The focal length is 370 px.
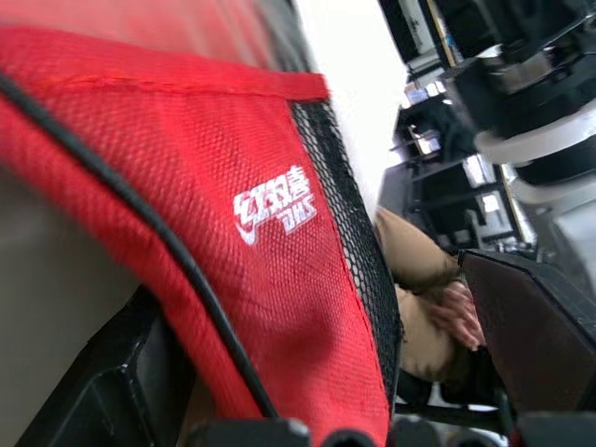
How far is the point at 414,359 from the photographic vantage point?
79.3cm

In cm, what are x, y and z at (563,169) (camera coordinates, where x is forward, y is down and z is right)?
(15.4, -2.5, 11.5)

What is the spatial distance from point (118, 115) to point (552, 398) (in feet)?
0.318

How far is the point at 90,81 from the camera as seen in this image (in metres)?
0.066

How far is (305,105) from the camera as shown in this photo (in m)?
0.167

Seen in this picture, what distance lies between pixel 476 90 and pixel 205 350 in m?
0.138

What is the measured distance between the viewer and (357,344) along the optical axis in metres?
0.133

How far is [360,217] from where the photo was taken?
0.170m

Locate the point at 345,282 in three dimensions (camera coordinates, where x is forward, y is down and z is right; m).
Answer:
(0.130, 0.020, 0.017)

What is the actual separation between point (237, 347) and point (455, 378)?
90.2cm

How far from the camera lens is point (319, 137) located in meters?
0.168

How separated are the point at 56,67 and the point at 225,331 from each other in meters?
0.056

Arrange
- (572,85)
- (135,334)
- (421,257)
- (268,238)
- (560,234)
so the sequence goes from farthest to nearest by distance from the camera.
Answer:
(421,257) > (560,234) > (572,85) > (268,238) > (135,334)

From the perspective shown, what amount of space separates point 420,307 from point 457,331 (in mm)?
89

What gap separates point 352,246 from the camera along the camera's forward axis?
0.147m

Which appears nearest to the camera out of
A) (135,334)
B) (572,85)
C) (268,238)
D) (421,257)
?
(135,334)

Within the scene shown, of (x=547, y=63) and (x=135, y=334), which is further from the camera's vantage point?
(x=547, y=63)

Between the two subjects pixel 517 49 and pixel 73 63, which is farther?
pixel 517 49

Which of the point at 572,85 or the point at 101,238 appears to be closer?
the point at 101,238

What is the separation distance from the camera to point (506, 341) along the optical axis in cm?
8.0

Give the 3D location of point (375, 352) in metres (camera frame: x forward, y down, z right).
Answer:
(0.147, 0.052, 0.031)

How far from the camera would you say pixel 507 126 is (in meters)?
0.149

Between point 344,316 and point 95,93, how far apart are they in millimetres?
101
